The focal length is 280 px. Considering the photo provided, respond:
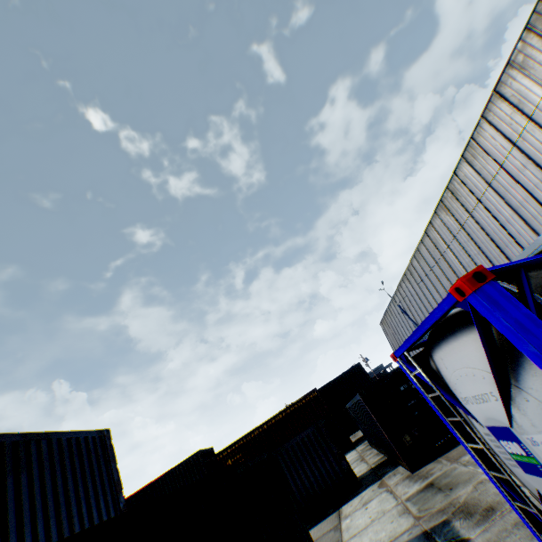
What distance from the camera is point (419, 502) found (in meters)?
7.35

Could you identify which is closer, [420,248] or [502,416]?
[502,416]

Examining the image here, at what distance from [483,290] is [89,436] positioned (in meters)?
10.2

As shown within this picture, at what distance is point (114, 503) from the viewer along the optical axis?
7680 mm

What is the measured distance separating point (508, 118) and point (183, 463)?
29.8 m

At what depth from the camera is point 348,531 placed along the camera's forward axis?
335 inches

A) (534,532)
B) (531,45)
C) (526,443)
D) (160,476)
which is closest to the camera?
(526,443)

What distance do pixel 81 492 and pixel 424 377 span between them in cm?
842

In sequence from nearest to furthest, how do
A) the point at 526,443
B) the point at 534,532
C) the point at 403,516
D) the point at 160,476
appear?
the point at 526,443
the point at 534,532
the point at 403,516
the point at 160,476

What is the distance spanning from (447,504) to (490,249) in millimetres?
18379

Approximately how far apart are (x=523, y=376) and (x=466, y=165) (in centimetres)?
2150

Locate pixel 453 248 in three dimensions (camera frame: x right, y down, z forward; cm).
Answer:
(1513, -181, 2336)

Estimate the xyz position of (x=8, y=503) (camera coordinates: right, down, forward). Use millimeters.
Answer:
(-5066, 4498, 5513)

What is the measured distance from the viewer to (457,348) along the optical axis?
3.02 m

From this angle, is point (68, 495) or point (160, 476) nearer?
point (68, 495)

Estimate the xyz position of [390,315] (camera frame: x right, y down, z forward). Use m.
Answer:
(18.88, 7.09, 44.55)

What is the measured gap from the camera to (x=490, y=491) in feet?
19.0

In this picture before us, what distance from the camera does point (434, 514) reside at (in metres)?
6.32

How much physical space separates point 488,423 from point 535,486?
673 mm

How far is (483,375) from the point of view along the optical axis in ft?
8.99

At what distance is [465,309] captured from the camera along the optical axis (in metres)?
2.39

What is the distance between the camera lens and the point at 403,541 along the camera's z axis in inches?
241
